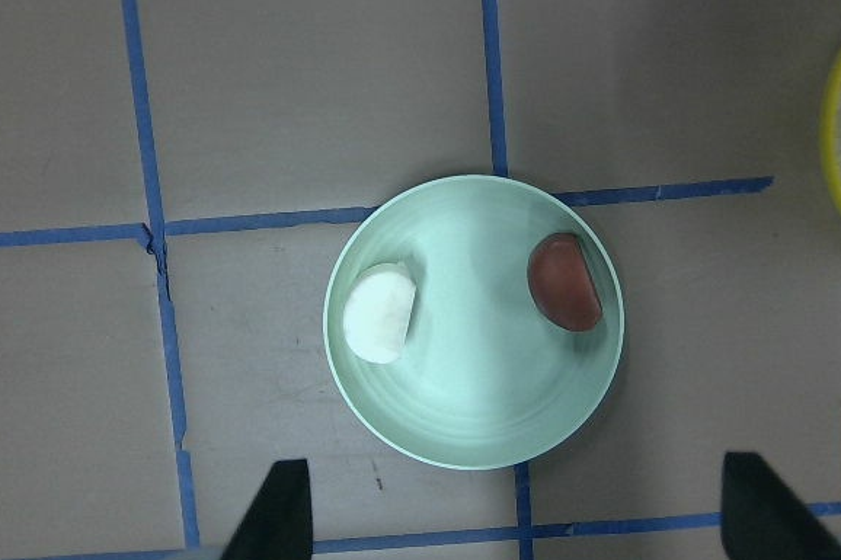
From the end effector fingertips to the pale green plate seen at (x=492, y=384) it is 319 mm.
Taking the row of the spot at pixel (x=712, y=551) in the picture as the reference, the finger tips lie above it.
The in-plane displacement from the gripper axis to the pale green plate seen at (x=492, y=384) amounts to 9 mm to the right and 84 mm down.
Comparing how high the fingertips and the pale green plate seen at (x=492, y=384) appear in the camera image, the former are lower.
